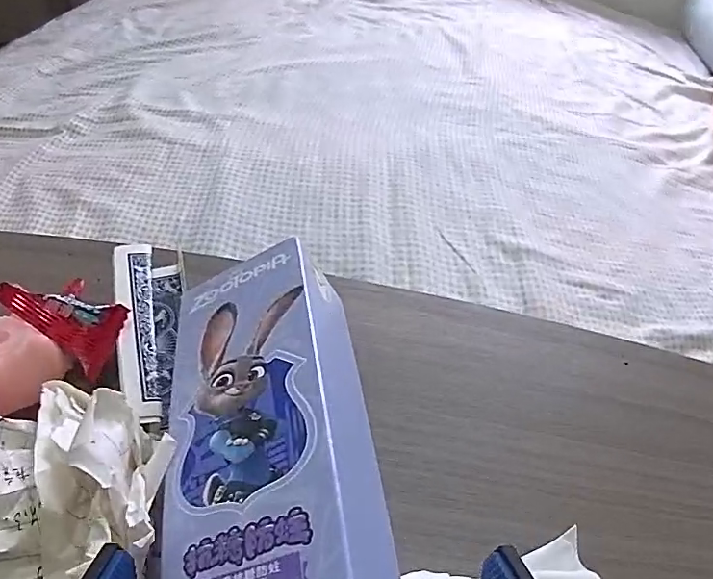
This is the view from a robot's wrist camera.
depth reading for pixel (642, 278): 430 millimeters.
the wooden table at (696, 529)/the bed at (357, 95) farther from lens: The bed.
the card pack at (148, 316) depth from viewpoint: 188 millimeters.
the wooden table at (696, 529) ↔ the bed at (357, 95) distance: 536 millimeters.
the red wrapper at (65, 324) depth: 171 millimeters.
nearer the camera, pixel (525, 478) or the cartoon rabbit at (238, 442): The cartoon rabbit at (238, 442).
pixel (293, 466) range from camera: 117 millimeters.
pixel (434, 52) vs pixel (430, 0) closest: Pixel (434, 52).
